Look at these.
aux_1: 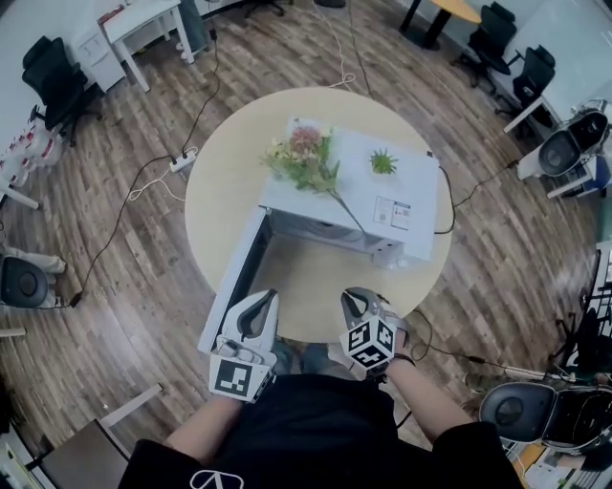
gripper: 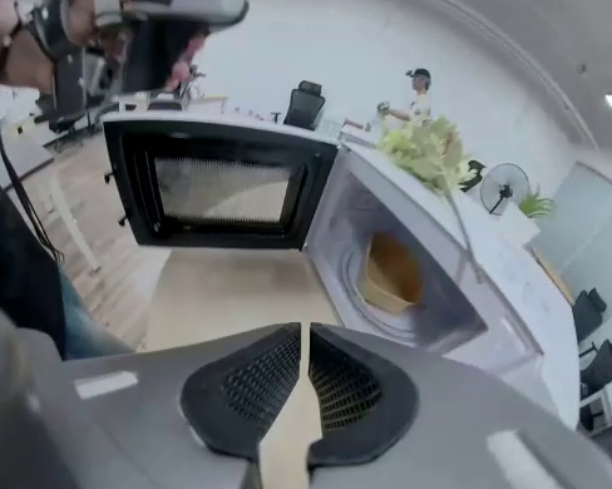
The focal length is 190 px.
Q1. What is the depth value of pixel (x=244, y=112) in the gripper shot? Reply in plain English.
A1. Pixel (x=244, y=112) in the gripper shot appears at a camera distance of 2.84 m.

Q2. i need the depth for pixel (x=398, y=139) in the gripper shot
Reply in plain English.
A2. The camera depth at pixel (x=398, y=139) in the gripper shot is 0.27 m.

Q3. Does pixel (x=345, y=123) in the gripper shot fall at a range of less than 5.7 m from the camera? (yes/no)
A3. yes

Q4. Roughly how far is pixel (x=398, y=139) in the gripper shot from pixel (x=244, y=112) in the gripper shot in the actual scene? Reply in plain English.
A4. Measured point to point, pixel (x=398, y=139) in the gripper shot and pixel (x=244, y=112) in the gripper shot are 3.58 m apart.

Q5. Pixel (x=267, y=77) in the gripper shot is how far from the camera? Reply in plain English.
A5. Seen from the camera, pixel (x=267, y=77) in the gripper shot lies at a depth of 2.43 m.

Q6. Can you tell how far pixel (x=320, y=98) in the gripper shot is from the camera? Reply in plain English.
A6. The distance from the camera to pixel (x=320, y=98) in the gripper shot is 2.33 m.

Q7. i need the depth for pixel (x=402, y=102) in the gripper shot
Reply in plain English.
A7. Measured from the camera, pixel (x=402, y=102) in the gripper shot is 2.17 m away.

